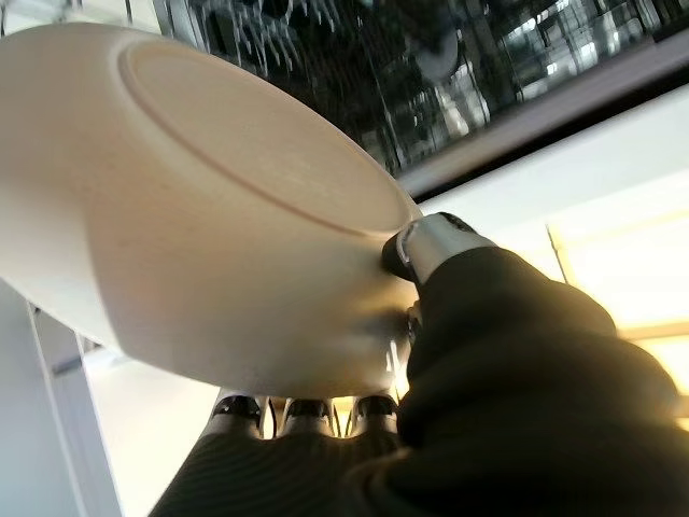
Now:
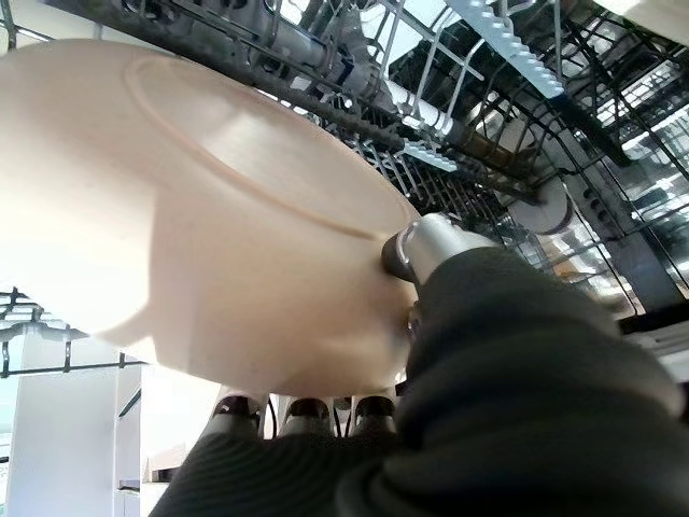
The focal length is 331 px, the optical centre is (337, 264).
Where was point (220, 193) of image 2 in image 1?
moved
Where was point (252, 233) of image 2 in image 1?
moved
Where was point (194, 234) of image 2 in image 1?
moved
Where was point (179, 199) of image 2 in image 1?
moved
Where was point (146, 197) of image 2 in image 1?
moved
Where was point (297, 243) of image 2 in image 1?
moved
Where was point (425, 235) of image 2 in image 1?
on the gripper
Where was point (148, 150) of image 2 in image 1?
moved
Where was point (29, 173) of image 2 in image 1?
out of view
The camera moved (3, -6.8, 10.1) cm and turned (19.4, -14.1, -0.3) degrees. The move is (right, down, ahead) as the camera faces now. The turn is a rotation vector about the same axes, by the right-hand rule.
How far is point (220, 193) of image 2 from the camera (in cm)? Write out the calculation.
Match in image 1: it moved, so can't triangulate
Depth: about 8.6 cm
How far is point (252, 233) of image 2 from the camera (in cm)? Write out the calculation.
Match in image 1: it moved, so can't triangulate
Depth: about 8.7 cm
